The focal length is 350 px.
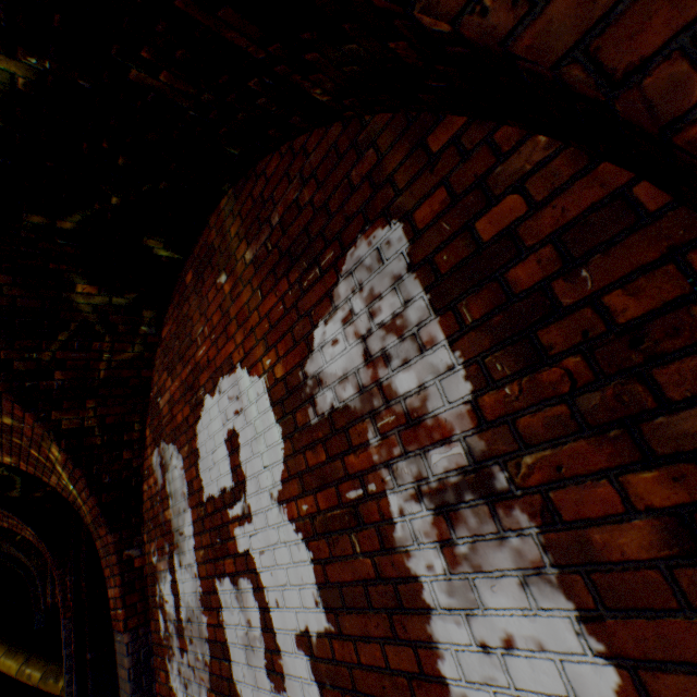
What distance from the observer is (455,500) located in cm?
105

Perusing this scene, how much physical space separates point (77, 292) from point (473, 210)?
2866mm

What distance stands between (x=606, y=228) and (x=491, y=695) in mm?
1254

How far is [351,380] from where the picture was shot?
139 centimetres

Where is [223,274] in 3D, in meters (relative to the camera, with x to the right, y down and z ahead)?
(-0.81, -0.48, 2.26)

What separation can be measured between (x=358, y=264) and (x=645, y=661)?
131cm

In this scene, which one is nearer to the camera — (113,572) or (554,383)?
(554,383)

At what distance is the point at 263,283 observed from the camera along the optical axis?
1900 mm

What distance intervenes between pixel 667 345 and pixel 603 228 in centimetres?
29

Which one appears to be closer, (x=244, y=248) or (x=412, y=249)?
(x=412, y=249)

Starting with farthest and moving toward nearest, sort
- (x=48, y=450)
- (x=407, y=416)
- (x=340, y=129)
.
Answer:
(x=48, y=450) → (x=340, y=129) → (x=407, y=416)

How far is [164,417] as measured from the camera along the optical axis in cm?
307

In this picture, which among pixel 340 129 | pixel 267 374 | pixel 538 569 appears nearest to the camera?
pixel 538 569

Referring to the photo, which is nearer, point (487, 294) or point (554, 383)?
point (554, 383)

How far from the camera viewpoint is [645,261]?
0.75 metres

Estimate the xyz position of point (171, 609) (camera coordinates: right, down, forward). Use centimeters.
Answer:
(-144, 212, 283)

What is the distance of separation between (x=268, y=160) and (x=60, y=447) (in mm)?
3025

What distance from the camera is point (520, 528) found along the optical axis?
3.00ft

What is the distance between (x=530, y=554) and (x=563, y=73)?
1032 mm

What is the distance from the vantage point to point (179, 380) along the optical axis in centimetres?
283

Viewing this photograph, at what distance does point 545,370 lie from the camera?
88 centimetres

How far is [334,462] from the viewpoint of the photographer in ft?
4.74

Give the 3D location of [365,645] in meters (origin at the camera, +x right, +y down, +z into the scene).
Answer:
(0.06, 1.11, 1.30)
